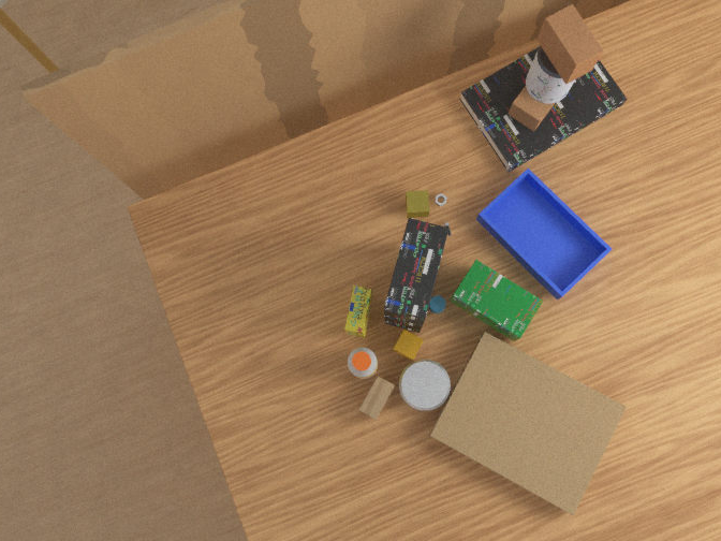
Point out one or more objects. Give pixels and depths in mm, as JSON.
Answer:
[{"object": "block", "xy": [377, 397], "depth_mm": 1270}, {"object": "book", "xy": [555, 126], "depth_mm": 1349}, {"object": "cube", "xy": [417, 204], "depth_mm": 1323}, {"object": "box", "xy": [358, 311], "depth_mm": 1245}]

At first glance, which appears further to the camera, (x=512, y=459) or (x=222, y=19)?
(x=512, y=459)

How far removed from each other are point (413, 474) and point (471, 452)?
107mm

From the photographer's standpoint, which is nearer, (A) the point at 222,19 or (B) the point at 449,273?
(A) the point at 222,19

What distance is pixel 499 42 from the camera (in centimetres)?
157.7

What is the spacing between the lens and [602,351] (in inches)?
51.42

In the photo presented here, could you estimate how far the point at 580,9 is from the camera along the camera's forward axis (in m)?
1.584

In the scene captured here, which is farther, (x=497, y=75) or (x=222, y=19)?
(x=497, y=75)

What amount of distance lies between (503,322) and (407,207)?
25.5 centimetres

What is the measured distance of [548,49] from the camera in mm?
1184

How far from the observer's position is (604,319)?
1.315 m

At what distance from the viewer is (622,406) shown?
1.254 metres

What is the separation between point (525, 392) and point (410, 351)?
7.80 inches

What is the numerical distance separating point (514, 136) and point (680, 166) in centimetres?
29.6

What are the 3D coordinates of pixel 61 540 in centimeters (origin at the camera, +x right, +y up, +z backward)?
(-79.2, -71.6, -200.7)

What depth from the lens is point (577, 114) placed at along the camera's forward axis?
1351 millimetres

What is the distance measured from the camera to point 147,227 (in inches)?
54.03

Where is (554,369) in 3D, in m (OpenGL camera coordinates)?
(0.318, -0.163, -1.268)
